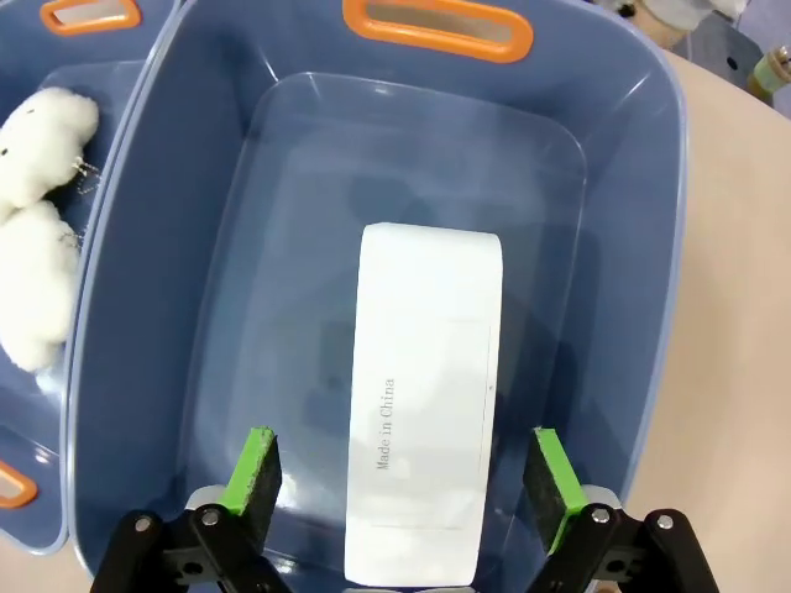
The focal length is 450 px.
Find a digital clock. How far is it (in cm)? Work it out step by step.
Pixel: (427, 372)
Opposite edges: (351, 402), (493, 410)
Span in pixels = √((493 - 351)² + (410 - 402)²) = 142 px
True span ≈ 4.5 cm
Depth = focal length × true span / span in pixels = 450 × 4.5 / 142 = 14.3 cm
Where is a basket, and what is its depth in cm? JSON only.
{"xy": [624, 247], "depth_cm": 16.2}
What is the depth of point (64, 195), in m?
0.226
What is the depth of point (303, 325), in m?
0.220
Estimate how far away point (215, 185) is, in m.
0.203
